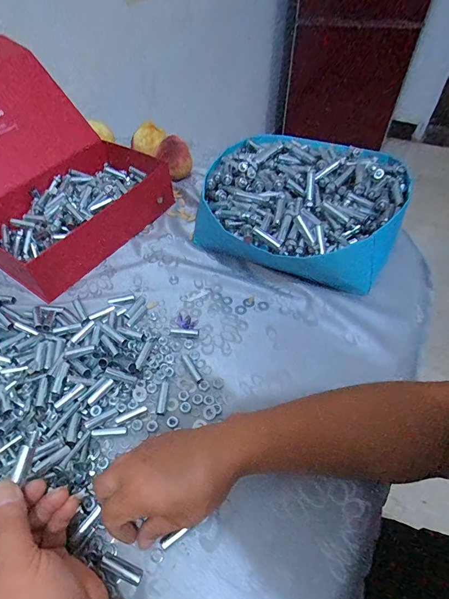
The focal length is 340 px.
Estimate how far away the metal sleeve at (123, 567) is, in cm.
31.1
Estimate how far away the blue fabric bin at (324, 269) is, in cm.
51.7
